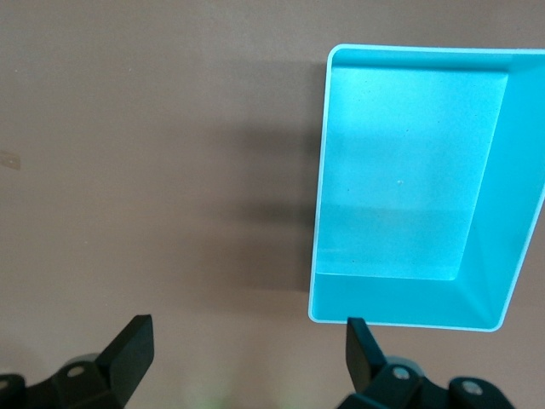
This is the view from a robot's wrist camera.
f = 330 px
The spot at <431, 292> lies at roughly 0.47 m from the camera.
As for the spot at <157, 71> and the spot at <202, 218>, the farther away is the spot at <202, 218>.
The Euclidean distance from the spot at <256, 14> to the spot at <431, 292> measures 0.44 m.
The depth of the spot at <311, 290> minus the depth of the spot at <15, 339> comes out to -0.18 m.
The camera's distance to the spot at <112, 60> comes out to 0.42 m.
